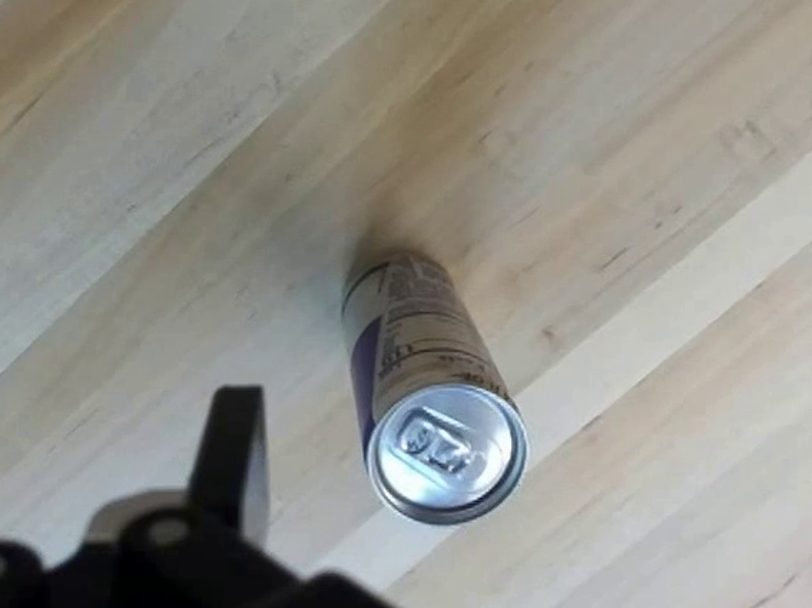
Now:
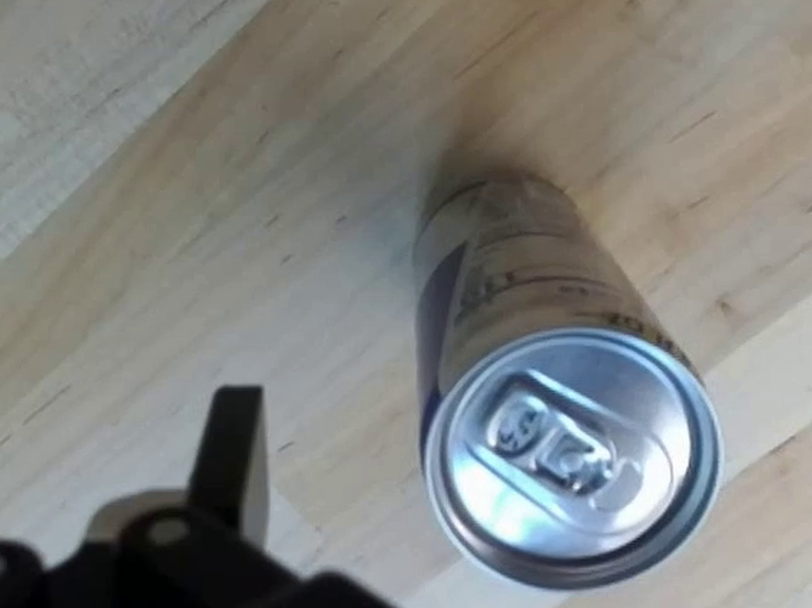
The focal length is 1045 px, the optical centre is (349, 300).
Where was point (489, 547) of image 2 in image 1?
[403, 504]
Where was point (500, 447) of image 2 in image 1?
[408, 449]
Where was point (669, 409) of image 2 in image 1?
[499, 424]
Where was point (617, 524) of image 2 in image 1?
[475, 487]
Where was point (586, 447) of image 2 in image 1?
[455, 446]
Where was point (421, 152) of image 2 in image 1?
[344, 241]
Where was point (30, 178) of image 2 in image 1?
[72, 266]
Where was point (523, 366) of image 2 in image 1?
[420, 404]
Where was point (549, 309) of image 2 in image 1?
[433, 372]
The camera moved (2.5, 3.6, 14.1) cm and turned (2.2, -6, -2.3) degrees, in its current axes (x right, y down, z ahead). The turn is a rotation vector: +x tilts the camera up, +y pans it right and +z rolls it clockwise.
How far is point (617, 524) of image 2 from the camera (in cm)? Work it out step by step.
In image 1: (475, 487)
Lens distortion: small
With the camera's turn undone = (475, 487) rotated by (-2.2, 6, 2.3) degrees = (581, 540)
Disparity in x = 581 − 617 = -36 px
Pixels from centre = 581 − 349 = 232 px
Depth = (focal length × move right − pixels from centre × move ahead) / disparity = (1045 × 2.5 − 232 × 14.1) / (-36) = (2612.5 − 3271.2) / (-36) = -658.7 / (-36) = 18.3 cm
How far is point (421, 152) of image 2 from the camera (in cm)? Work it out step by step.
In image 1: (344, 241)
Lens distortion: small
With the camera's turn undone = (344, 241) rotated by (-2.2, 6, 2.3) degrees = (455, 283)
Disparity in y = 283 − 152 = 131 px
Pixels from centre = 283 − 300 = -17 px
Depth = (focal length × move down − pixels from centre × move ahead) / disparity = (1045 × 3.6 − (-17) × 14.1) / 131 = (3762 − (-239.7)) / 131 = 4001.7 / 131 = 30.5 cm
